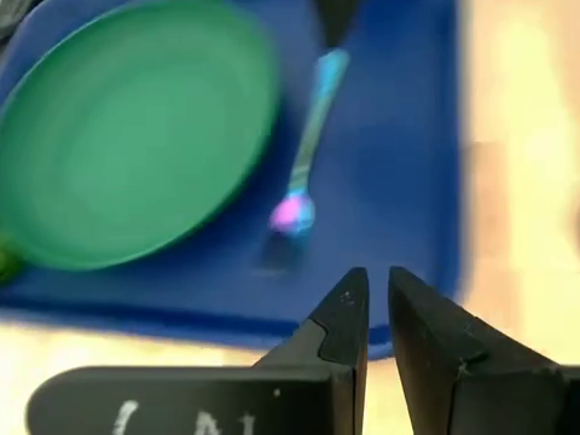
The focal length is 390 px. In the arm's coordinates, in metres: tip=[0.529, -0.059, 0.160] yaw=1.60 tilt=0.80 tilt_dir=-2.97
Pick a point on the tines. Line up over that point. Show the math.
Tines: at (289, 218)
Spot straight below the gripper: (395, 355)
Error right in the picture ≈ -0.072 m
Error up in the picture ≈ 0.097 m
Picture right, in the arm's axes = (cos(yaw), sin(yaw)) = (cos(1.60), sin(1.60)) = (-0.029, 1.000)
Picture up, in the arm's axes = (-sin(yaw), cos(yaw)) = (-1.000, -0.029)
Move = error right × picture right + error up × picture up = -0.072 × (-0.029, 1.000) + 0.097 × (-1.000, -0.029) = (-0.095, -0.075) m
New position = tip + move = (0.529, -0.059) + (-0.095, -0.075) = (0.434, -0.134) m
Length of the move = √((-0.095)² + (-0.075)²) = 0.121 m
Lined up already (within 0.02 m)? 0.121 ≥ 0.02, so no
